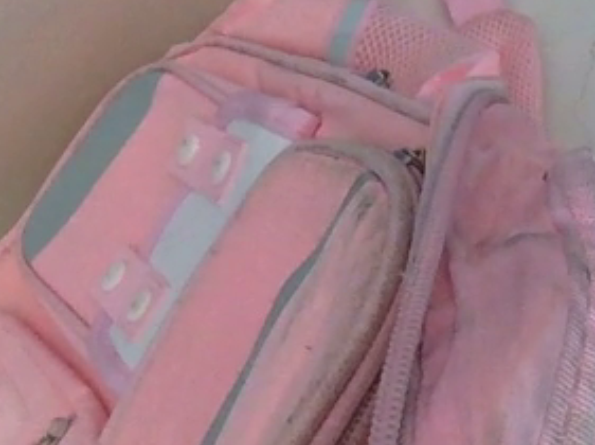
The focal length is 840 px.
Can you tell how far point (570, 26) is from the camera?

42.5 cm

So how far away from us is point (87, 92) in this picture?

45.3 cm

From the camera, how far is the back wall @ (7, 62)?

41.6 cm

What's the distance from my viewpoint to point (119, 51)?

44.9 cm

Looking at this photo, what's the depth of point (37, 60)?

42.5 cm

